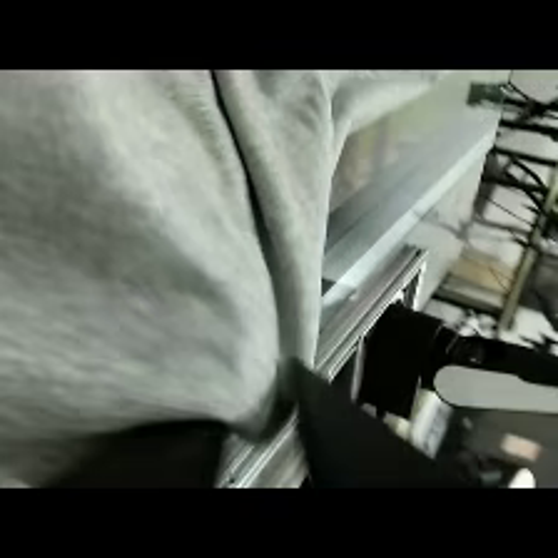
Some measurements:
the surface at (330,235) z-depth - 61.1 cm.
direct distance the surface at (412,130)–the surface at (477,173) - 44.1 cm.
closer: the surface at (484,325) or the surface at (477,173) - The surface at (477,173).
est. distance the surface at (484,325) to the surface at (442,260) - 218.8 cm.
which farther the surface at (414,300) vs the surface at (342,180) - The surface at (414,300).
the surface at (442,260) observed depth - 109.1 cm.
Euclidean the surface at (330,235)–the surface at (414,300) - 35.9 cm.
